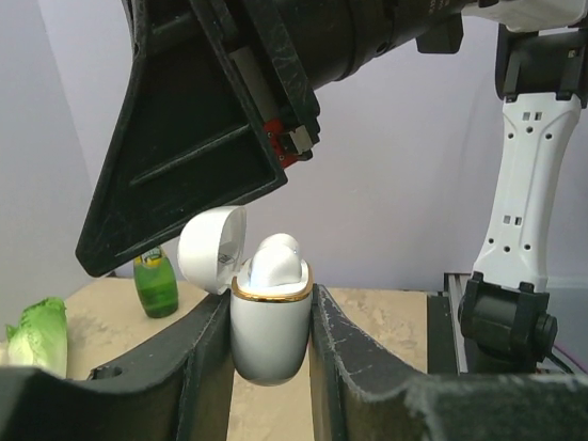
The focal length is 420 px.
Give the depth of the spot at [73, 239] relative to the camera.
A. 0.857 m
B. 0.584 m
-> A.
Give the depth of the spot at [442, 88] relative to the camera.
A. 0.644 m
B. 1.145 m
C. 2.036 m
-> A.
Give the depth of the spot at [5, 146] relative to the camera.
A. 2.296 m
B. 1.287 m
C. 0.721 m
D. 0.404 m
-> C.
